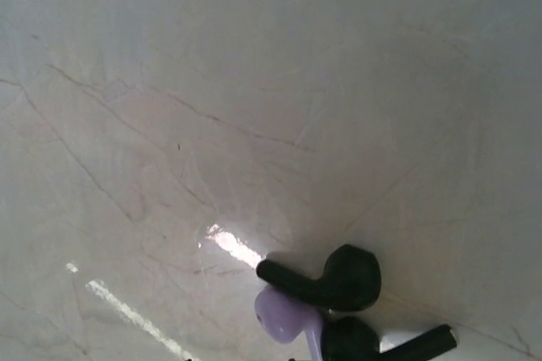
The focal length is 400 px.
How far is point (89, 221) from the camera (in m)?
0.14
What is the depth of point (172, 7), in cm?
10.4
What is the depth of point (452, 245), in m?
0.09
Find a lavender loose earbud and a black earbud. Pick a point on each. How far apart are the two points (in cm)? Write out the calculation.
Lavender loose earbud: at (283, 316), depth ≈ 10.8 cm
Black earbud: at (339, 276), depth ≈ 9.6 cm
Offset across the image ≈ 1.7 cm
Depth offset = 10.8 - 9.6 = 1.2 cm
Straight-line distance = √(offset across the image² + depth offset²) = √(1.7² + 1.2²) = 2.1 cm
